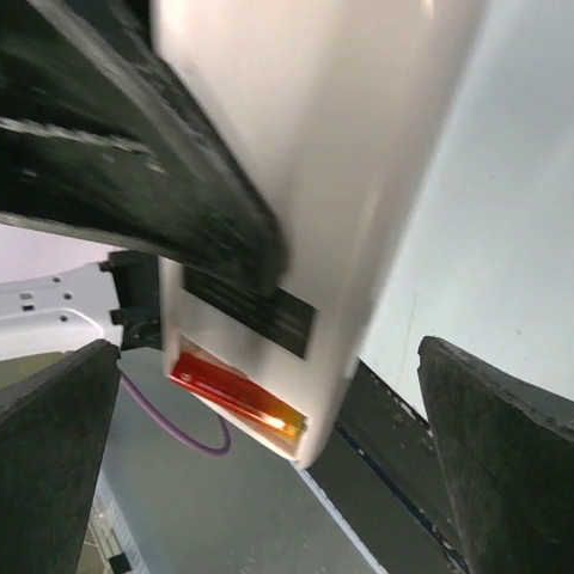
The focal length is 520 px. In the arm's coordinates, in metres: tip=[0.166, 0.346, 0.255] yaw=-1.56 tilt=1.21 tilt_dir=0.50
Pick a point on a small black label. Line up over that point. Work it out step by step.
Small black label: pixel (278, 316)
Spot straight below the gripper: (267, 348)
Offset right in the picture ~ 0.033 m
Offset up in the picture ~ 0.009 m
Picture right, in the arm's axes = (cos(yaw), sin(yaw)) = (cos(-1.56), sin(-1.56)) = (0.011, -1.000)
Picture up, in the arm's axes = (-sin(yaw), cos(yaw)) = (1.000, 0.011)
Move = offset right * picture right + offset up * picture up = 0.033 * (0.011, -1.000) + 0.009 * (1.000, 0.011) = (0.009, -0.033) m
Goal = tip + move = (0.166, 0.346) + (0.009, -0.033) = (0.175, 0.313) m
Distance to move = sqrt(0.009**2 + (-0.033)**2) = 0.034 m
Lined up already (within 0.02 m)? 0.034 >= 0.02, so no
